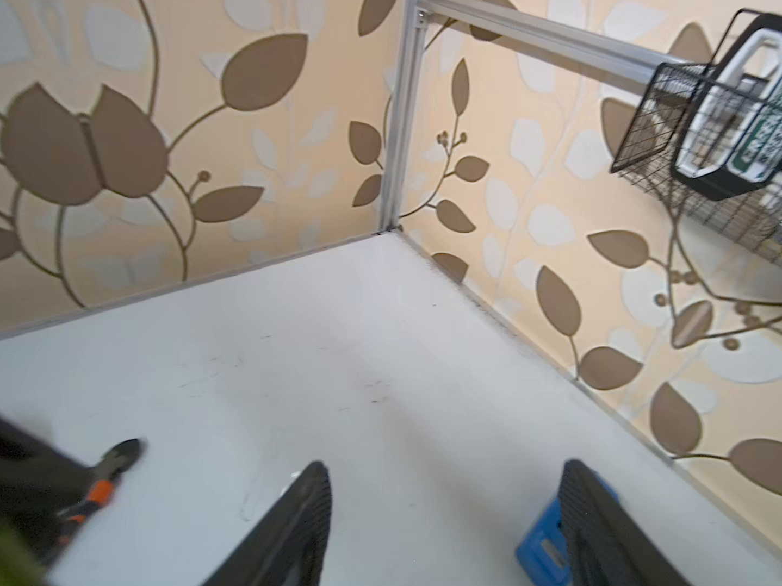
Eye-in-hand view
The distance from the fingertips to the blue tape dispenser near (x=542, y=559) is 0.352 meters.
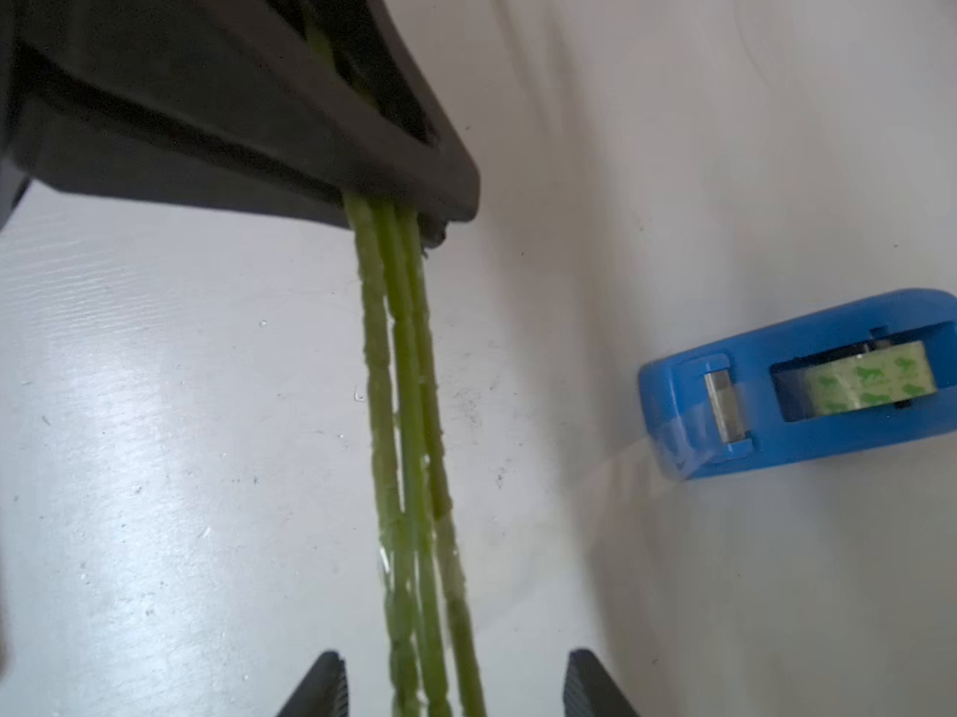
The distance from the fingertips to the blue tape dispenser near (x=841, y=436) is 0.177 meters.
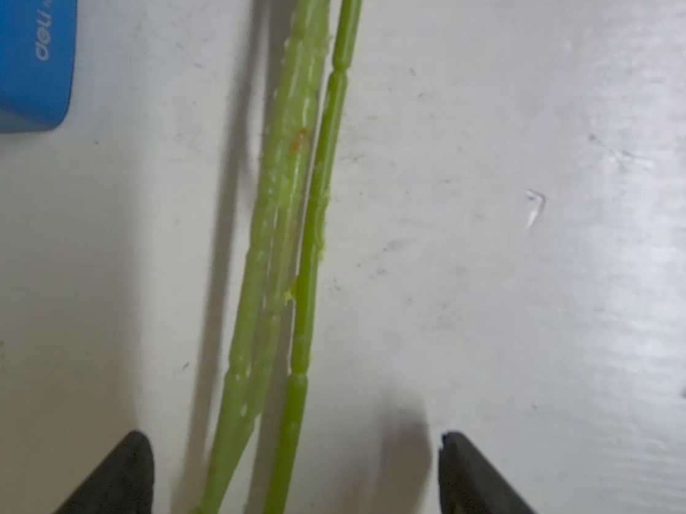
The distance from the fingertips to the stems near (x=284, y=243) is 0.048 meters.
